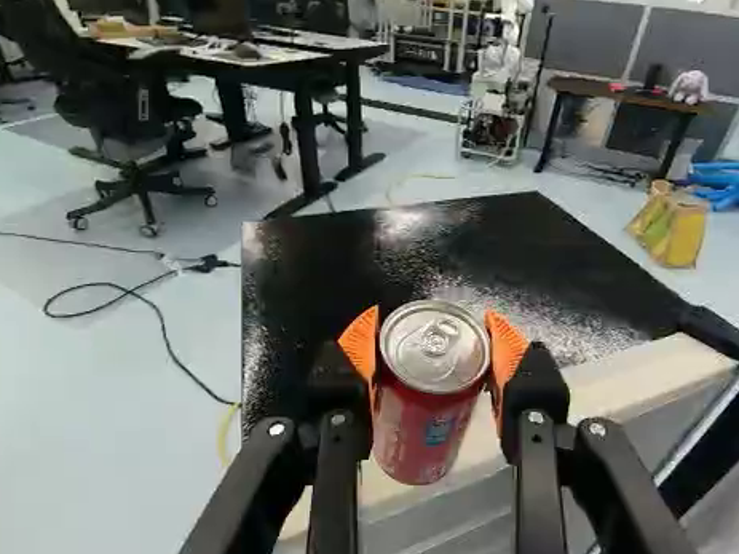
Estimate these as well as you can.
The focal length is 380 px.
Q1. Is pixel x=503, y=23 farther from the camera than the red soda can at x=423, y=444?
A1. Yes

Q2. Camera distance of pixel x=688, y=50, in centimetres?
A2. 238.2

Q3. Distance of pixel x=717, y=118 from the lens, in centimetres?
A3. 246.9

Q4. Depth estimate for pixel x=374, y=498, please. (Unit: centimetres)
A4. 25.3

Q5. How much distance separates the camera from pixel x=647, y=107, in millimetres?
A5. 2619

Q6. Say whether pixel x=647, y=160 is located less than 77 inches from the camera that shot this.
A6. No

